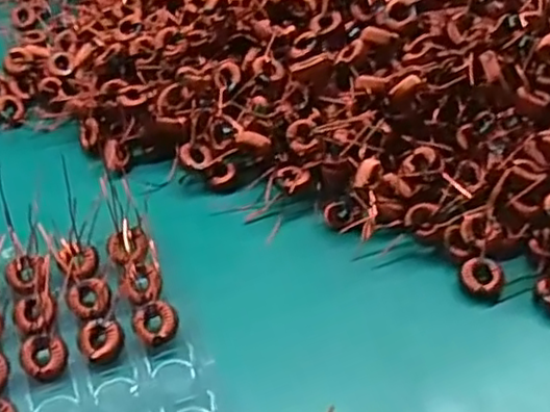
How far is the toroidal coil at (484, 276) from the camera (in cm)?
45.8
